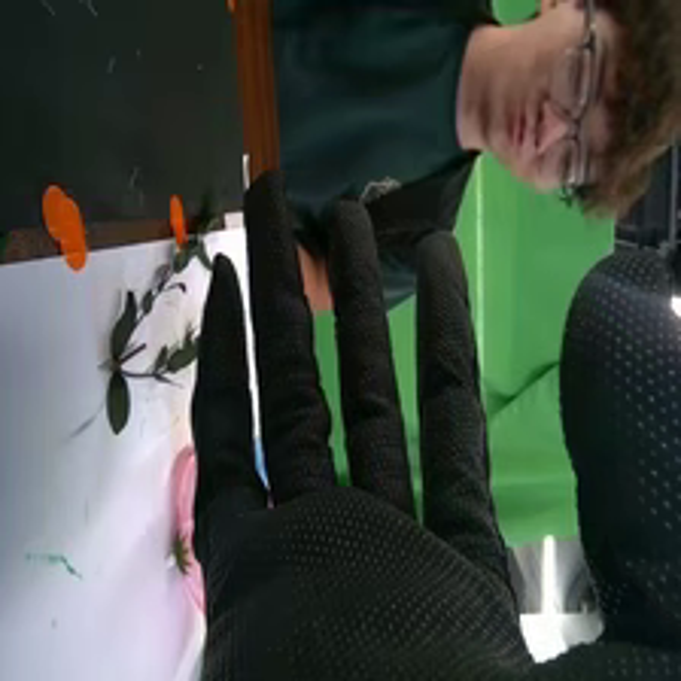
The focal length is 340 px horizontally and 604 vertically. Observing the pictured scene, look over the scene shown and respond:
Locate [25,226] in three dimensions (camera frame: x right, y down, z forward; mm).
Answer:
(-123, -24, 132)

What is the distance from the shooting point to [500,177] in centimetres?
129.9

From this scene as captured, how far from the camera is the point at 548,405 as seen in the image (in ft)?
4.413

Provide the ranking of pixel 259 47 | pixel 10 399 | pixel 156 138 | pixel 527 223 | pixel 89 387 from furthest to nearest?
1. pixel 527 223
2. pixel 259 47
3. pixel 156 138
4. pixel 89 387
5. pixel 10 399

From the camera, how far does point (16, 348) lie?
0.128 meters

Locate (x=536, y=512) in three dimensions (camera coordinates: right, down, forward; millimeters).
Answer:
(782, 398, 1384)

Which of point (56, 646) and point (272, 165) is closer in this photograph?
point (56, 646)

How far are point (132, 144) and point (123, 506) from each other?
0.109 meters

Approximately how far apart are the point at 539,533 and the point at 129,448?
1569 mm

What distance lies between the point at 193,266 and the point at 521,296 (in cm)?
134.6

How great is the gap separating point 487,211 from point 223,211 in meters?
1.235

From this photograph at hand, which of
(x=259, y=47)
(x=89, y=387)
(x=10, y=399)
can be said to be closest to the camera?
(x=10, y=399)

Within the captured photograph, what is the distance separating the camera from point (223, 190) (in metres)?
0.288

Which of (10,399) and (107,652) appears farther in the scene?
(107,652)

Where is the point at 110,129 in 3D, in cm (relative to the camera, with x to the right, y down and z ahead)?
(-11.9, -6.0, 17.4)

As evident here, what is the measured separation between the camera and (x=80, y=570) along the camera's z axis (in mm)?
151

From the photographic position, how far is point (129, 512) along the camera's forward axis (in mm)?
179

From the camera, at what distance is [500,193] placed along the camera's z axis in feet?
4.278

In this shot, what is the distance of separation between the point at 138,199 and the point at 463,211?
1307mm

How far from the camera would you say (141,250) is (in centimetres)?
19.3

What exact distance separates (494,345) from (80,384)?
139.2cm

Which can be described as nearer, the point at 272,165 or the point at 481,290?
the point at 272,165

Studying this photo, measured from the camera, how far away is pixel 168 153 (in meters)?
0.218
